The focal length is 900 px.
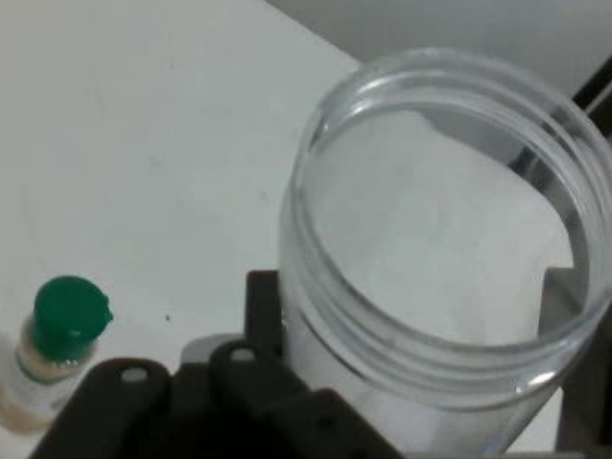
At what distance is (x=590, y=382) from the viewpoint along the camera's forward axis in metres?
0.166

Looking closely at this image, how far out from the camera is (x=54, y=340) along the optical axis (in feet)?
1.393

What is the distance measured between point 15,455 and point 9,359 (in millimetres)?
57

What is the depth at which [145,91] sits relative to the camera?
0.685 meters

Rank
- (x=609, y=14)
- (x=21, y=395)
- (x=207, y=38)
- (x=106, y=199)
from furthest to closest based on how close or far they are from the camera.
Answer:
(x=609, y=14) → (x=207, y=38) → (x=106, y=199) → (x=21, y=395)

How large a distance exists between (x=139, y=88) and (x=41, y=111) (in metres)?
0.084

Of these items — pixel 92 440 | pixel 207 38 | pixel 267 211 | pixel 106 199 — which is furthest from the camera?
pixel 207 38

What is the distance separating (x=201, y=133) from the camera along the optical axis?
682 mm

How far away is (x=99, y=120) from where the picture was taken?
647 mm

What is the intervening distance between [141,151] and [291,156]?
0.124 metres

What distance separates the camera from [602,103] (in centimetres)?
127.1

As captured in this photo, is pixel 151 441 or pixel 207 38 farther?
pixel 207 38

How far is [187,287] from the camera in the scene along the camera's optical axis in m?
0.592

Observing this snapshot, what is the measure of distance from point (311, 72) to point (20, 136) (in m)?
0.276

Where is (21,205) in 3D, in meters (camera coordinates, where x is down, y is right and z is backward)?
(-0.015, -0.183, -0.576)

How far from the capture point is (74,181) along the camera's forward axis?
605 mm

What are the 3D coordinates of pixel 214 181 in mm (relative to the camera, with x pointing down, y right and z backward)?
(-35, -67, -659)

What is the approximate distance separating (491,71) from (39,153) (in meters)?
0.484

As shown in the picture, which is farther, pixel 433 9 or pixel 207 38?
pixel 433 9

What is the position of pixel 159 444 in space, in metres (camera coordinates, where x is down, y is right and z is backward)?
(0.033, -0.022, -0.137)

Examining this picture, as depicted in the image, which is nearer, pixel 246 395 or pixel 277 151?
pixel 246 395

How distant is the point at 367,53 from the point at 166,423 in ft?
3.426

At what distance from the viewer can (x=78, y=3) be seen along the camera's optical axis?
713 mm
